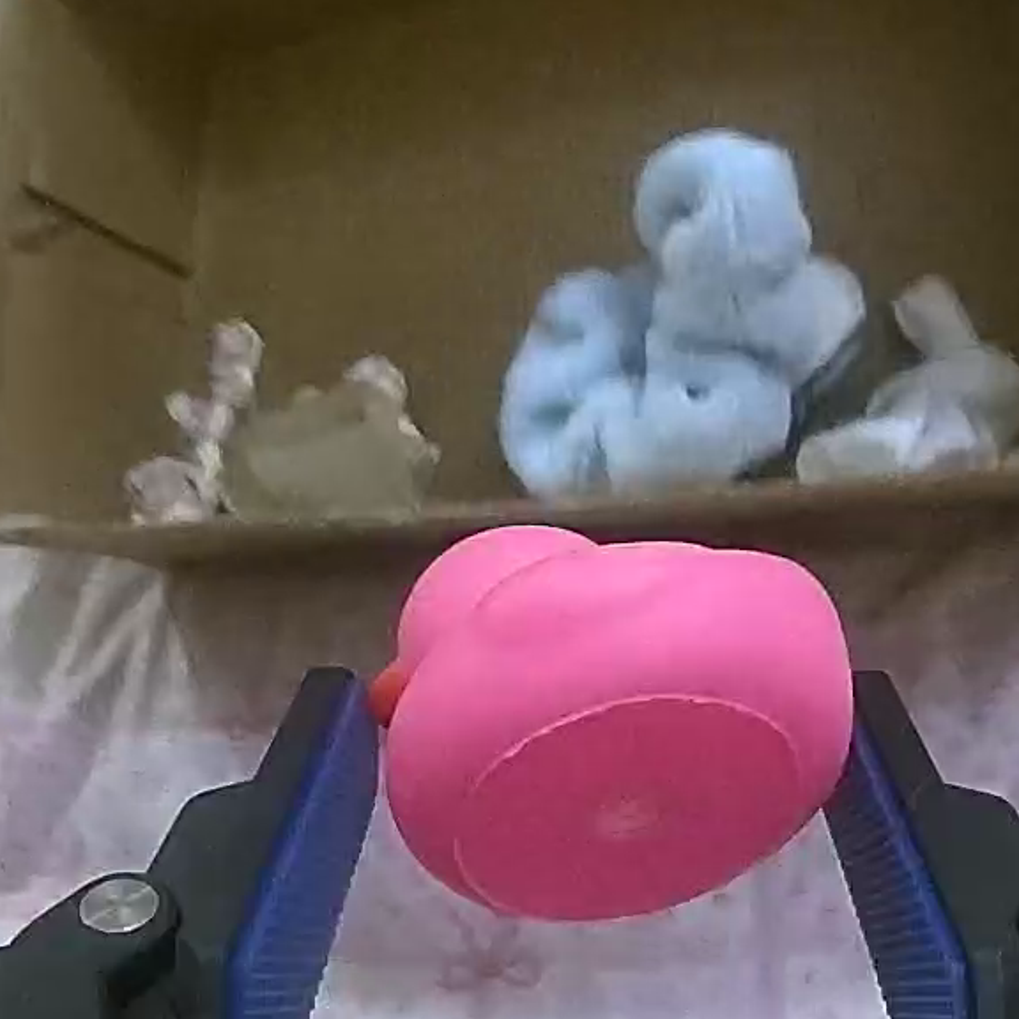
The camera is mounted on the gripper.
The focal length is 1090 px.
Q: Is it correct to say that the pink rubber duck sits farther from the camera than the fluffy light-blue toy?
A. yes B. no
A: B
Q: If a flash went off at the camera, which object would its light reach first, the fluffy light-blue toy or the pink rubber duck?
A. the fluffy light-blue toy B. the pink rubber duck
A: B
